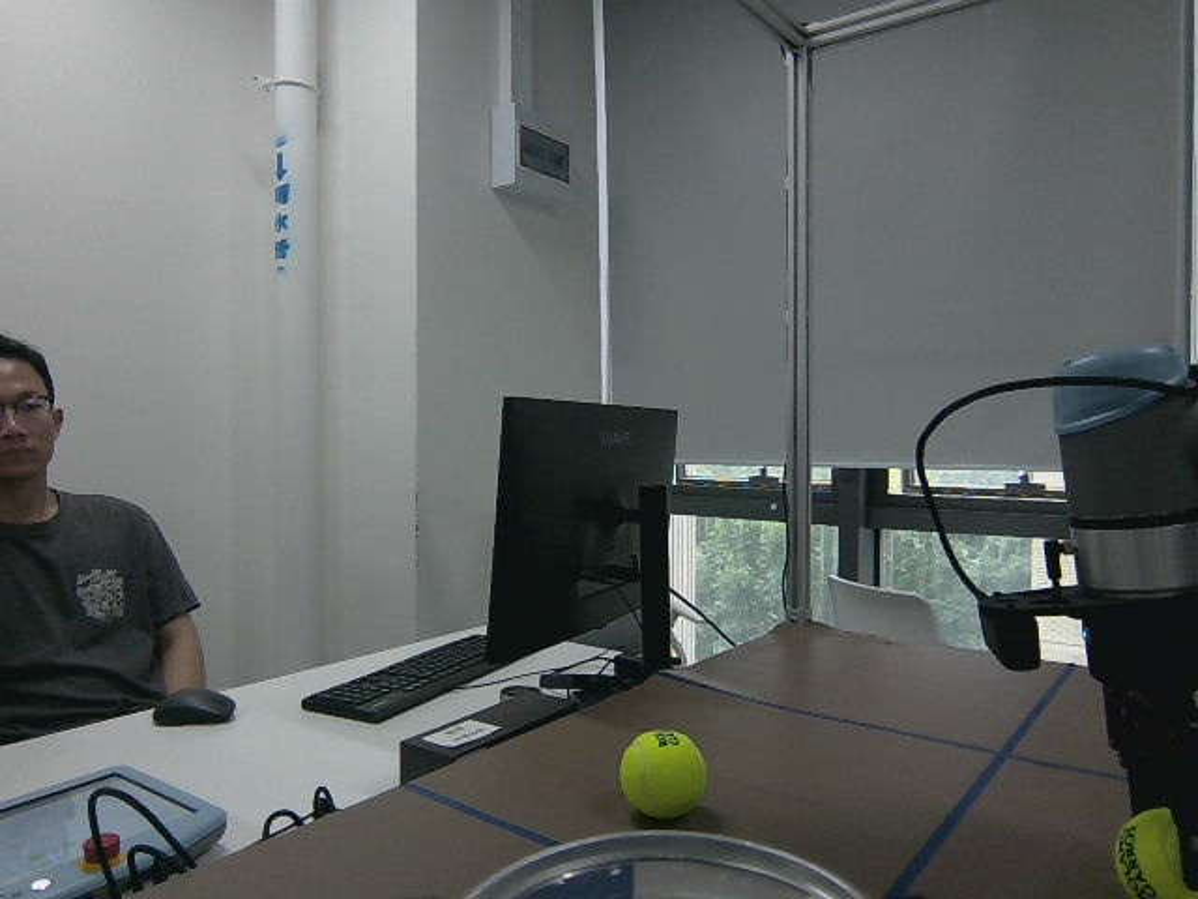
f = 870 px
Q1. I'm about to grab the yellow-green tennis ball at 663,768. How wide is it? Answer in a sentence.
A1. A gripper closing on the yellow-green tennis ball at 663,768 needs an opening of about 6.6 centimeters.

